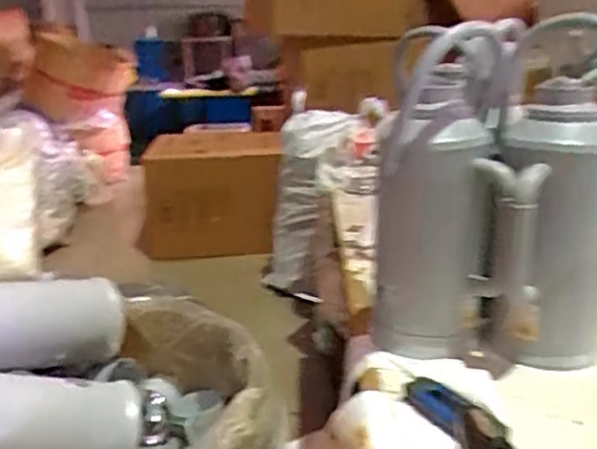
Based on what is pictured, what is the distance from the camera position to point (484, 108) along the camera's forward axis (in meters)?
0.945

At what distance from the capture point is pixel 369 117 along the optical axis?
2019mm

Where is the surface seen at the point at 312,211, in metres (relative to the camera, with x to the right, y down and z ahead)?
(0.051, -0.048, 2.301)

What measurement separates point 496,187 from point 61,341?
35.82 inches

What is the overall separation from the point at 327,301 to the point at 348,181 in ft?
1.243

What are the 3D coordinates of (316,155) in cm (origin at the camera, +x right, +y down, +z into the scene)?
(6.0, -23.6, 211.9)

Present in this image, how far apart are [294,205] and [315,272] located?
320 mm

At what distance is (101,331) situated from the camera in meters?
1.226

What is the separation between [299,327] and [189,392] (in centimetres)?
112.0

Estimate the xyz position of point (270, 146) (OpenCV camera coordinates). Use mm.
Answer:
(-120, -330, 2634)

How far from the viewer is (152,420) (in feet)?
4.155

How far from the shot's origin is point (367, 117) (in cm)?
203.9

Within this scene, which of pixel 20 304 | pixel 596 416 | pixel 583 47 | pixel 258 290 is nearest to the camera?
pixel 596 416

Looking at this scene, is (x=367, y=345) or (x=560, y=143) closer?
(x=560, y=143)

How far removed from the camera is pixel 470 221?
855mm

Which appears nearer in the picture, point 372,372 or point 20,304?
point 372,372

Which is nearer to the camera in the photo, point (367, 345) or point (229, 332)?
point (367, 345)

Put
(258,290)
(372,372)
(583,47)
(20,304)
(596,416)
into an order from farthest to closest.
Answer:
(258,290) → (20,304) → (583,47) → (372,372) → (596,416)

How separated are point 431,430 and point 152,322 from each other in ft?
2.361

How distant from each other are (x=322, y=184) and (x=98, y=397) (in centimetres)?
128.7

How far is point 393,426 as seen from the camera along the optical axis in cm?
75.2

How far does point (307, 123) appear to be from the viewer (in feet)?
8.190

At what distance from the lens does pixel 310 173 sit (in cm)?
221.9
